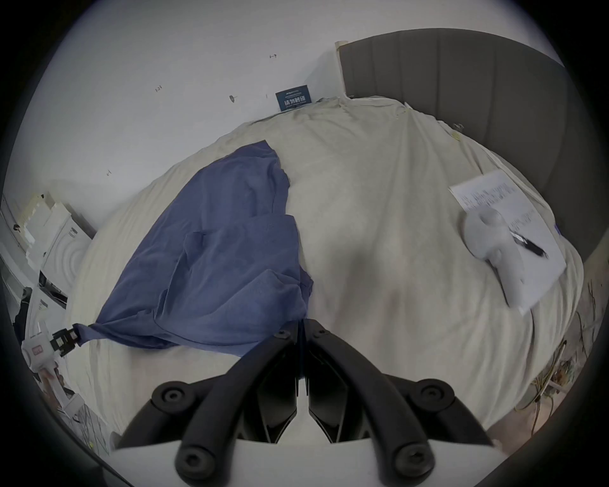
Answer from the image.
At what distance from the camera does the spot at (440, 150) appear, in centimetres? Reply in plain English. Answer: The depth of the spot at (440, 150) is 25.2 centimetres.
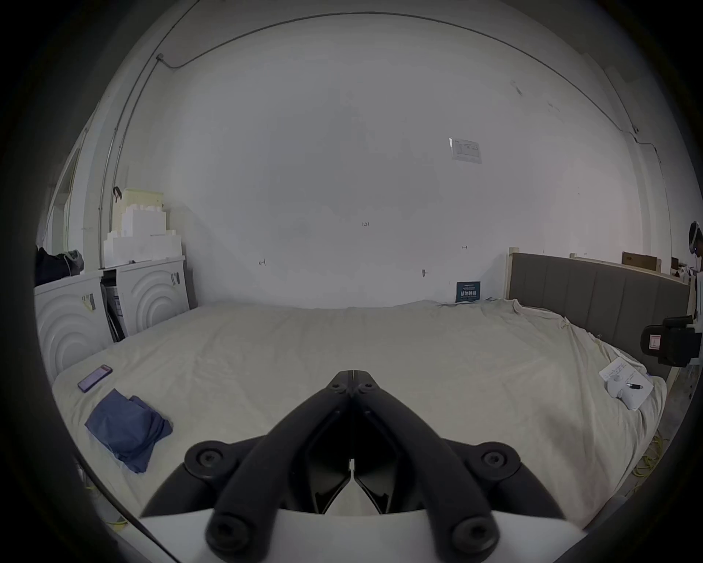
At what distance from the camera does the spot at (246, 235) appear, in centimetres? Reply in plain English. Answer: The depth of the spot at (246, 235) is 119.5 centimetres.
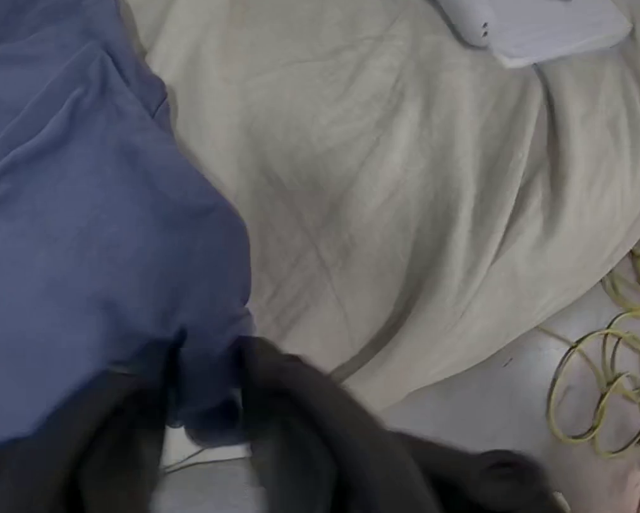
At what distance from the camera does the spot at (358, 427) appear, in centimetres? Reply in plain English. Answer: The depth of the spot at (358, 427) is 8.3 centimetres.
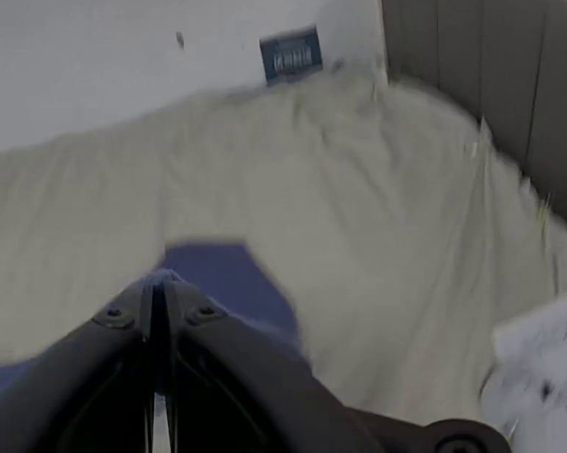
At what distance from the camera does the spot at (427, 213) appear, in centimetres? Reply in plain English. Answer: The depth of the spot at (427, 213) is 64.2 centimetres.
